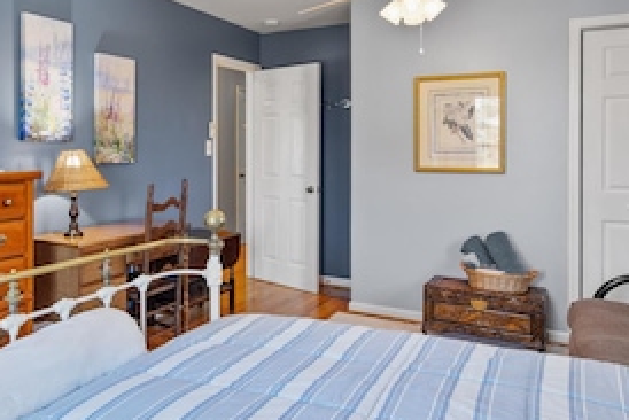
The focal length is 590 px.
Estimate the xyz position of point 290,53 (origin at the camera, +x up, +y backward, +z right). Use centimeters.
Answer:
(150, -555, -27)

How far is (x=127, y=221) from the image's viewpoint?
392 centimetres

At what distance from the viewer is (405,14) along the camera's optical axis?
3.03 meters

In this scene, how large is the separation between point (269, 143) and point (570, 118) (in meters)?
2.40

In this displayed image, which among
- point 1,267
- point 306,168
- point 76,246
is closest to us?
point 1,267

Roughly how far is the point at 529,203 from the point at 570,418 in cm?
299

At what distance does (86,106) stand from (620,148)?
11.0 ft

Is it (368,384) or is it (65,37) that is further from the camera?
(65,37)

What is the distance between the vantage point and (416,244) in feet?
14.7

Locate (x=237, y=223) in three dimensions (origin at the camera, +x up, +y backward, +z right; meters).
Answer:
(-0.13, -6.05, -0.84)

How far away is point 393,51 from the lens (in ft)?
14.5

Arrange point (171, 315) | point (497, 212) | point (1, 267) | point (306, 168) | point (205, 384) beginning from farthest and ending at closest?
point (306, 168) > point (497, 212) > point (171, 315) > point (1, 267) > point (205, 384)

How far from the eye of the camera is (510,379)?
5.29 feet

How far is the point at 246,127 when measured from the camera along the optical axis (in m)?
5.50

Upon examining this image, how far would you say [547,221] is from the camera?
4203 millimetres

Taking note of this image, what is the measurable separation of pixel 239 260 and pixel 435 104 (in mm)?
1761

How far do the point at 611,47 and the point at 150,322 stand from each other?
3330 mm

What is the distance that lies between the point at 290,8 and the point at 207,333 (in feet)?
11.4

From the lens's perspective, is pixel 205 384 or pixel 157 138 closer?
pixel 205 384

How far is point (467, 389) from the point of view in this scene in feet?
4.99

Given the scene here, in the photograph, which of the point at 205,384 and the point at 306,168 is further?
the point at 306,168

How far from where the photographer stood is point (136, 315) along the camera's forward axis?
3.38 meters

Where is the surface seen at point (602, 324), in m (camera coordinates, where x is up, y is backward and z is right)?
(-0.47, -2.86, 1.18)
